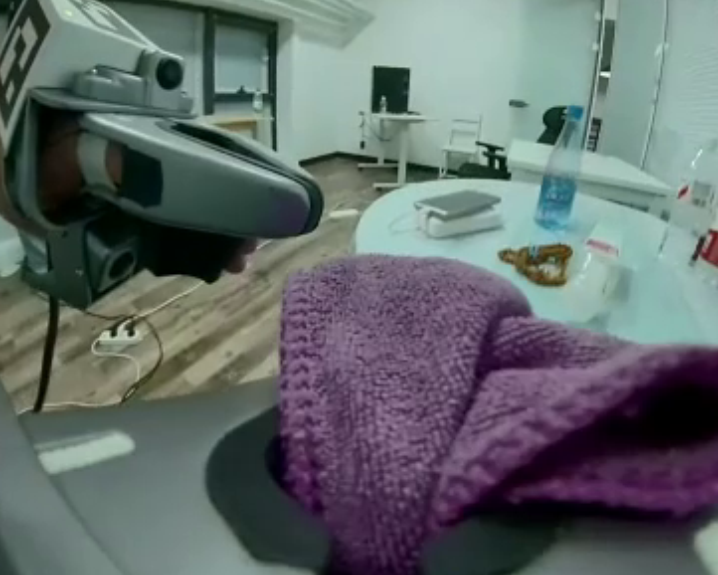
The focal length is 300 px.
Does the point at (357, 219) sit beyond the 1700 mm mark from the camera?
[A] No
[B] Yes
B
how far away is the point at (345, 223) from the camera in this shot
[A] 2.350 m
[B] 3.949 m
A
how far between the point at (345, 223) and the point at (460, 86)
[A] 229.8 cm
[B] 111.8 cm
A
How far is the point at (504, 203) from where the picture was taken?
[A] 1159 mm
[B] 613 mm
B
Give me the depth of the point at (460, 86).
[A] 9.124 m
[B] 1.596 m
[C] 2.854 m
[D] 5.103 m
C
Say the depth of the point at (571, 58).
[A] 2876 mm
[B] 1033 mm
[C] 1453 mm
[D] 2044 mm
D
